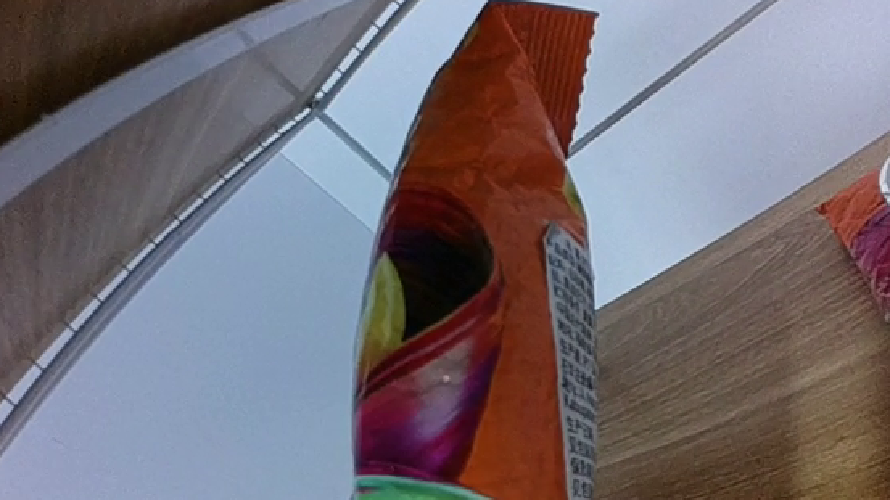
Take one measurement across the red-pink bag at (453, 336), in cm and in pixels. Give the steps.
True span ≈ 3.3 cm
Endpoints: (359, 336), (596, 336)
Apparent span = 596 - 359 = 237 px
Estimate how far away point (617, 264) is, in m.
0.563
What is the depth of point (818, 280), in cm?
15.2
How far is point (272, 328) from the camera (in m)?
0.569
